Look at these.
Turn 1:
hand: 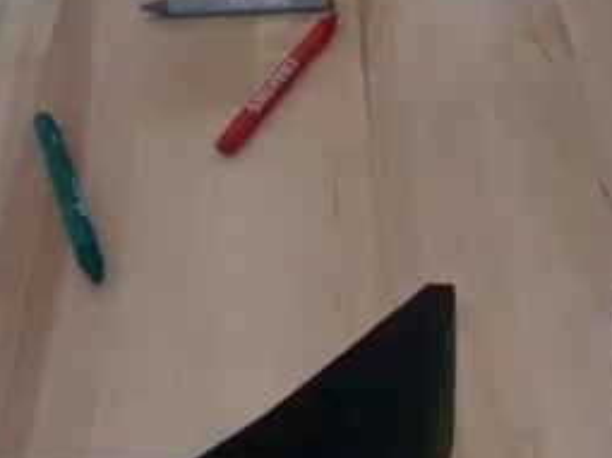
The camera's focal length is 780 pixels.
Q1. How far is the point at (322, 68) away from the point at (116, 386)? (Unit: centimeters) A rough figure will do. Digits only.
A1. 15

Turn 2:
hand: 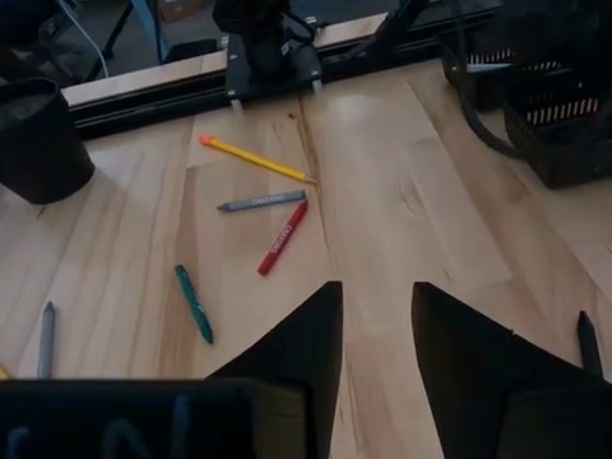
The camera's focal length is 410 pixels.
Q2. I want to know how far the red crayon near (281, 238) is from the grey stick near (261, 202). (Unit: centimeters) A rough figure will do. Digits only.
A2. 6

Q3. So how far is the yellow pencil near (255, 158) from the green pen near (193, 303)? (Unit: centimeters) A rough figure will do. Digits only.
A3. 19

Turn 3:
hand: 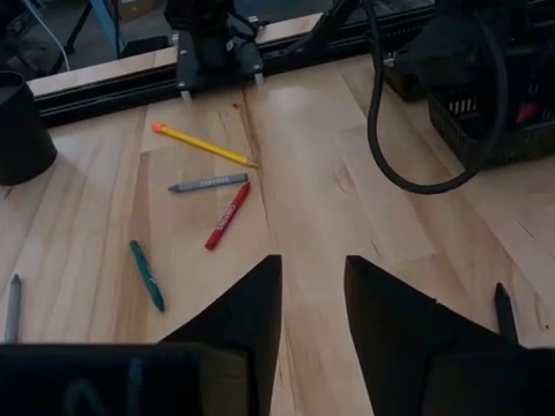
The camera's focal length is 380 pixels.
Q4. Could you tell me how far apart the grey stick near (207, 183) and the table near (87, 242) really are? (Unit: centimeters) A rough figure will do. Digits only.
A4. 13

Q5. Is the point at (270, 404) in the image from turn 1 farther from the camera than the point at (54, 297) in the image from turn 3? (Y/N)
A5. N

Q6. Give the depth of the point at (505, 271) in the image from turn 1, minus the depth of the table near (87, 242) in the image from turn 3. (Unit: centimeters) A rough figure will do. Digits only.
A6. -11

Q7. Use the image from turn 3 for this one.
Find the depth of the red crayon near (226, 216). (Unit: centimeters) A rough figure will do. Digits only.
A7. 37

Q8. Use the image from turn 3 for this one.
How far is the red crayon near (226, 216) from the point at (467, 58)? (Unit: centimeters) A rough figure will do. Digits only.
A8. 24

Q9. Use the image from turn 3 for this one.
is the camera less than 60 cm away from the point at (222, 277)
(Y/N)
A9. Y

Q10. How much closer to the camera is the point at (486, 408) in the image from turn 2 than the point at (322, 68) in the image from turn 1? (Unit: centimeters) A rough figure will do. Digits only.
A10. 28

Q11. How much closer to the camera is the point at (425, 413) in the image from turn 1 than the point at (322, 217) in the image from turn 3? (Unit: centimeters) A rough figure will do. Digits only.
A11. 27

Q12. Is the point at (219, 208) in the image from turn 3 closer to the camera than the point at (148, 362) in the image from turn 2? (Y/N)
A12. N

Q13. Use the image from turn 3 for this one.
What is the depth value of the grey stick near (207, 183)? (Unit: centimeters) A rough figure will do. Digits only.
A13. 41

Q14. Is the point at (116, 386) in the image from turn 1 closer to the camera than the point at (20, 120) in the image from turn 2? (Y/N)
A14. Y

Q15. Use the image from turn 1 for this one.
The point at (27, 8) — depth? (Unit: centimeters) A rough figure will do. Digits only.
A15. 40

